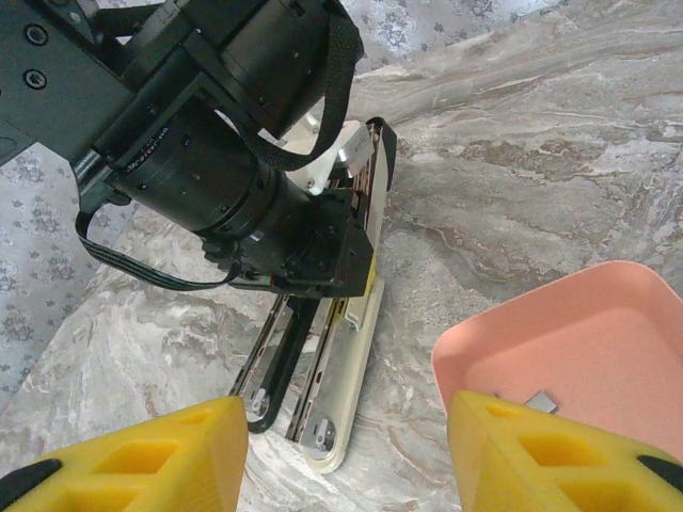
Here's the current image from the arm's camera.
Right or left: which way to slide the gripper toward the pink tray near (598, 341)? right
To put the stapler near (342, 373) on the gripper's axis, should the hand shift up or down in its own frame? down
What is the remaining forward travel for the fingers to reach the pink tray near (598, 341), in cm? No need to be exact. 13
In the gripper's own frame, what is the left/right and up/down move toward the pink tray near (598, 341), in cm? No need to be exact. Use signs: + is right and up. [15, -8]
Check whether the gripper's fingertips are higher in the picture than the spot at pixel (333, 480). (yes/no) Yes.
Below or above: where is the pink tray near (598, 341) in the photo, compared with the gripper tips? Above.
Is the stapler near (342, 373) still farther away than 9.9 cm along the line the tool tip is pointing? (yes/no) Yes.
